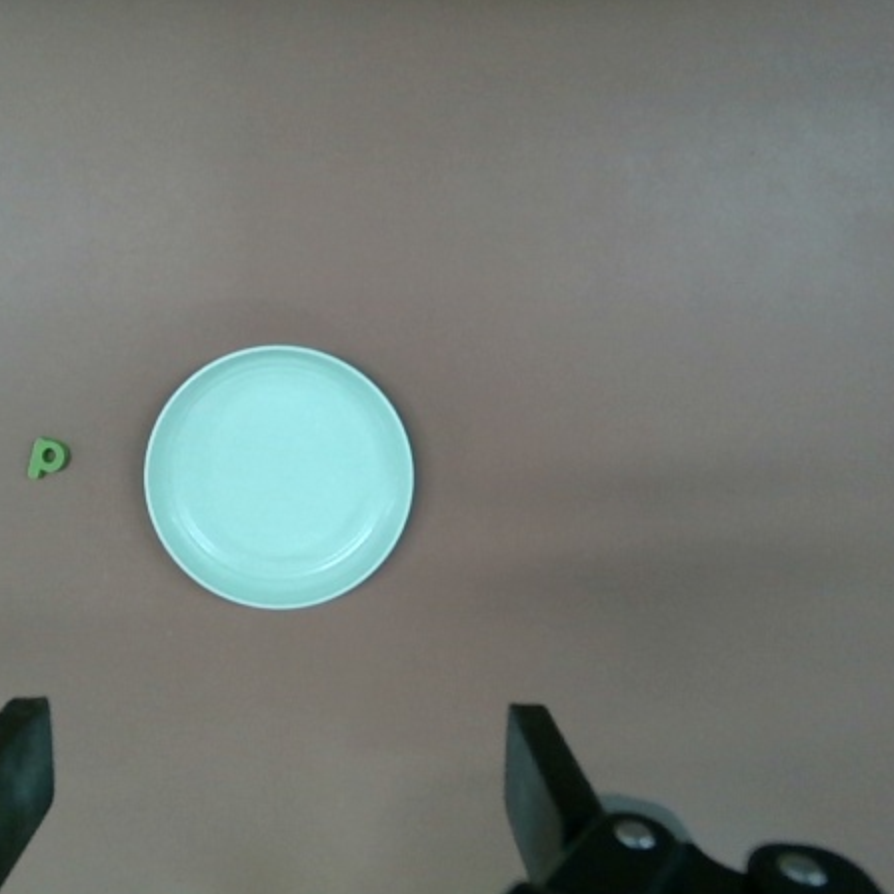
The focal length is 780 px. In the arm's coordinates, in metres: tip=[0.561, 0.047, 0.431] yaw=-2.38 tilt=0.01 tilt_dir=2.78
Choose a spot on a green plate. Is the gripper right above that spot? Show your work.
Green plate: at (281, 455)
Going straight down, the gripper lands at: (313, 445)
Offset right in the picture: about -0.025 m
Offset up in the picture: about -0.007 m
Picture right, in the arm's axes = (cos(yaw), sin(yaw)) = (cos(-2.38), sin(-2.38)) = (-0.724, -0.690)
Picture up, in the arm's axes = (-sin(yaw), cos(yaw)) = (0.690, -0.724)
Move = offset right * picture right + offset up * picture up = -0.025 * (-0.724, -0.690) + (-0.007) * (0.690, -0.724) = (0.013, 0.022) m
Goal = tip + move = (0.561, 0.047) + (0.013, 0.022) = (0.574, 0.069) m
Distance to move = sqrt(0.013^2 + 0.022^2) = 0.026 m
Lined up (within 0.02 m)? 0.026 >= 0.02, so no
